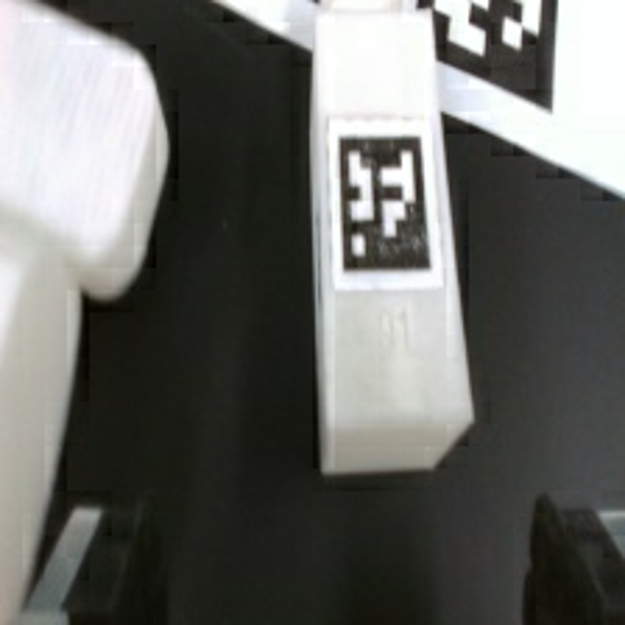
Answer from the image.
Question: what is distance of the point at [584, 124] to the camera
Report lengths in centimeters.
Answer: roughly 14.7 centimeters

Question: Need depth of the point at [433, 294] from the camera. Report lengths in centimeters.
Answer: roughly 9.8 centimeters

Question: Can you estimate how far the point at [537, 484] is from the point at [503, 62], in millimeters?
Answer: roughly 80 millimeters

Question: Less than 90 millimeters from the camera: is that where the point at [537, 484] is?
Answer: no

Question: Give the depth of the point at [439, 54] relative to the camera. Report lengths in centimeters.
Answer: roughly 14.9 centimeters

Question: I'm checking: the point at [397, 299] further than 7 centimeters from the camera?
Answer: yes

